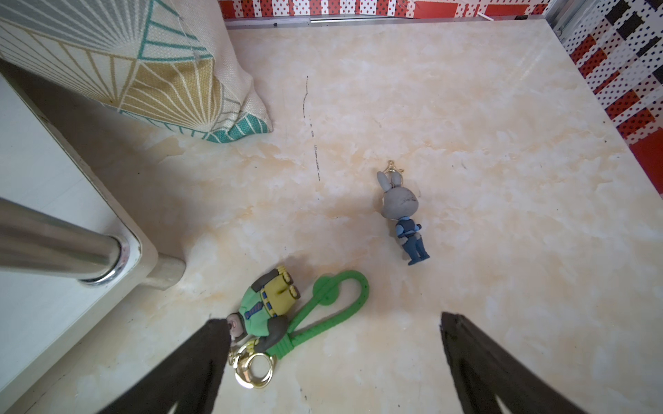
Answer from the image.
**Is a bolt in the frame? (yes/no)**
no

